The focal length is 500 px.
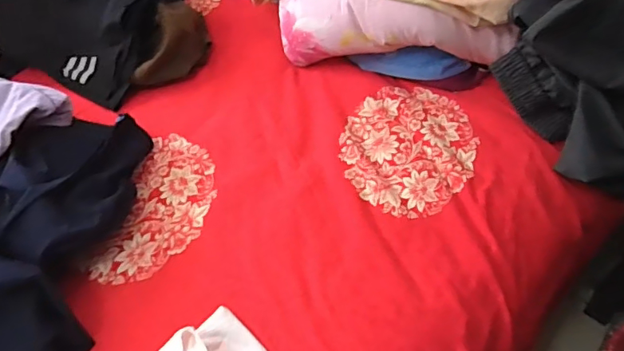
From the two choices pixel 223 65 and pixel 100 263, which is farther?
pixel 223 65

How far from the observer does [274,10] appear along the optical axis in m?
0.88

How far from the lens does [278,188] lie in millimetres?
701

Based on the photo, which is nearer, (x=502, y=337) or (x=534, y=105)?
(x=502, y=337)

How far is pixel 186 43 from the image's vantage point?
0.82 meters

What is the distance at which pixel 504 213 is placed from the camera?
0.61m

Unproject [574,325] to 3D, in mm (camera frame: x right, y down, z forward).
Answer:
(473, 270, 853)

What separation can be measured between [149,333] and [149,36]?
0.46 meters

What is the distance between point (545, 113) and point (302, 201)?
13.97 inches

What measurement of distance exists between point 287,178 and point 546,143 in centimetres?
36.5

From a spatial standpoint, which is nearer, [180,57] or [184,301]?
[184,301]

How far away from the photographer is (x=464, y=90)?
74.9 cm

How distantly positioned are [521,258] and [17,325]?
1.881 ft

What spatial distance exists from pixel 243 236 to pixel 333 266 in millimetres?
131

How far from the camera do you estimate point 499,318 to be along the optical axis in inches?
22.11

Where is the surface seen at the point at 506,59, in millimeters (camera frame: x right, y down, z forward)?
(272, -162, 665)

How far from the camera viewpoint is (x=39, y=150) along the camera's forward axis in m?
0.70

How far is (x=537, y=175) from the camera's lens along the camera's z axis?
63.3cm

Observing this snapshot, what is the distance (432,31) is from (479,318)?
1.283 feet

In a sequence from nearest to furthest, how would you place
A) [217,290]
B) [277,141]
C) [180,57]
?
[217,290] < [277,141] < [180,57]

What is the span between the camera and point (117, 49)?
32.13 inches

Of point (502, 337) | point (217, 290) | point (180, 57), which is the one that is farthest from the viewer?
point (180, 57)

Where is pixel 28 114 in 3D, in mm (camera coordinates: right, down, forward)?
(-377, -83, 710)
